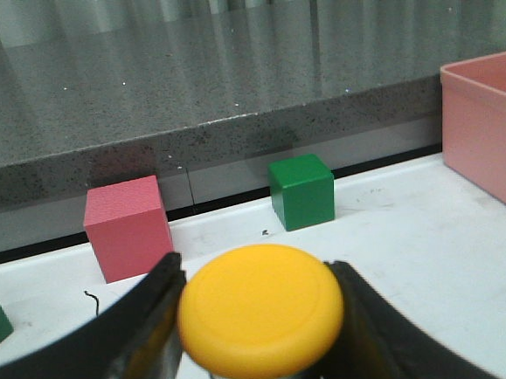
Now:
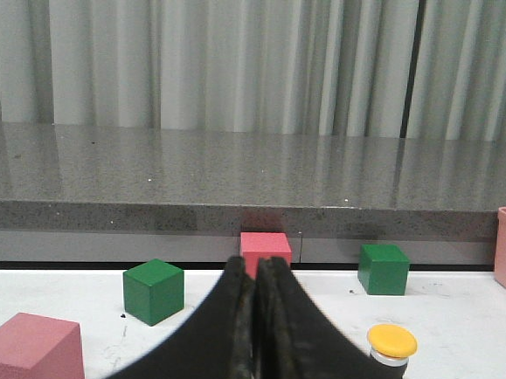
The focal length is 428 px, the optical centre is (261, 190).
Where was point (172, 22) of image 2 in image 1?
out of view
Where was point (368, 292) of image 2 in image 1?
[287, 229]
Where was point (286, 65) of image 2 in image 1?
out of view
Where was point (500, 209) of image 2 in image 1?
[442, 69]
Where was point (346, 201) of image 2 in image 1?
[236, 106]
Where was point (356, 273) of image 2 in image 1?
[270, 202]
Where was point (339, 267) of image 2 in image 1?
[248, 197]
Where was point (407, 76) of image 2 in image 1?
out of view
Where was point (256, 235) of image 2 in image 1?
[108, 191]
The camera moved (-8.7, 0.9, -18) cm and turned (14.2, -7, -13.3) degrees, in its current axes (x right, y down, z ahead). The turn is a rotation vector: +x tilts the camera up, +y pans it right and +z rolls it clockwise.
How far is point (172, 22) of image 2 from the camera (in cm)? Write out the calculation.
Same point in image 1: out of view, so can't triangulate
Estimated depth ≈ 107.7 cm
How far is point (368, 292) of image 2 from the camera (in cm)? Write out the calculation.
Same point in image 1: (287, 229)
Lens distortion: small
Corrected for the turn = (287, 229) rotated by (-14.2, 7, 13.3) degrees = (320, 353)
Parallax in y = 353 - 292 = 61 px
Pixels from centre = 353 - 190 = 163 px
Depth = (focal length · move down - pixels from centre · move ahead) / parallax = (428 · 0.9 - 163 · (-18)) / 61 = (385.2 - (-2934)) / 61 = 3319.2 / 61 = 54.4 cm
